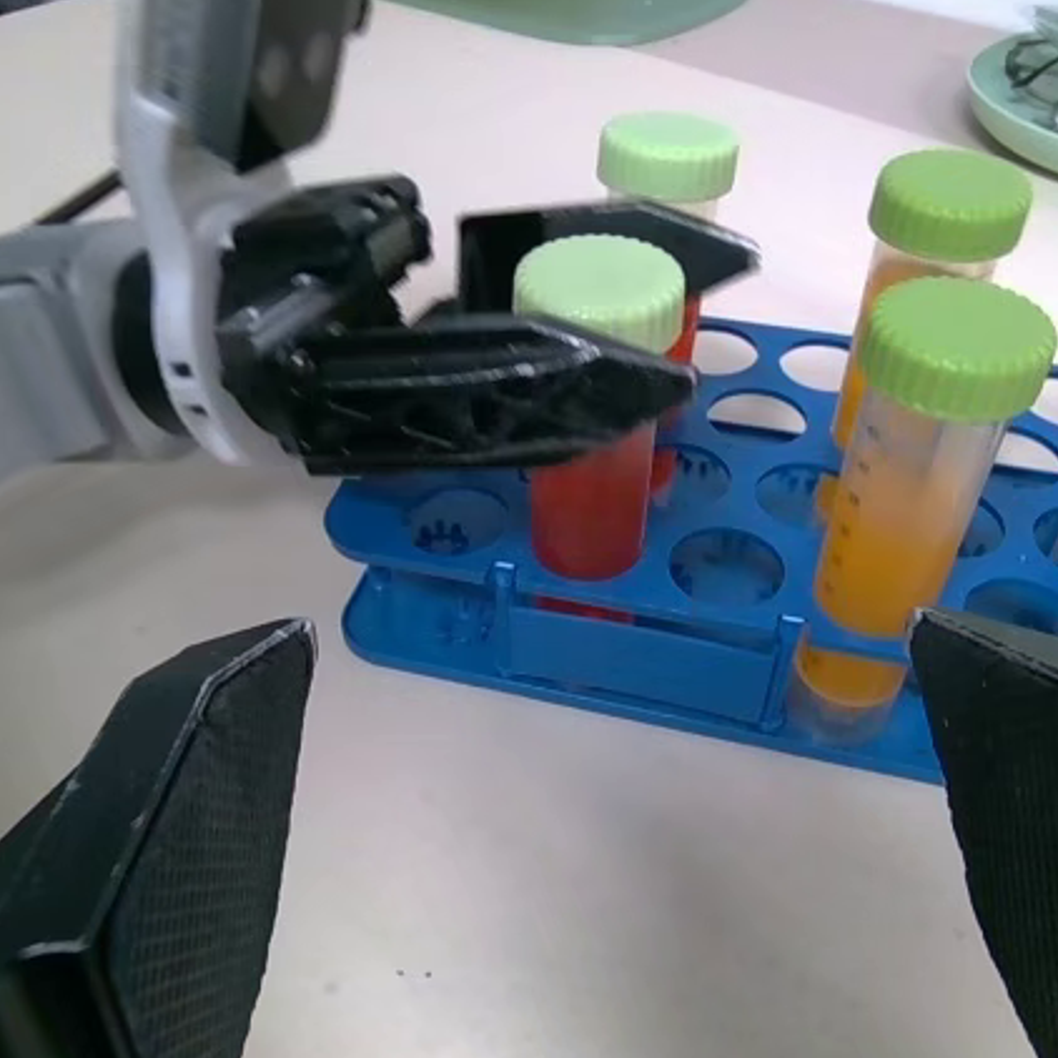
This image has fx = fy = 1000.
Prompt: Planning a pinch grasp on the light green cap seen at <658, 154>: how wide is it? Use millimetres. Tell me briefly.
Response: 32 mm wide.

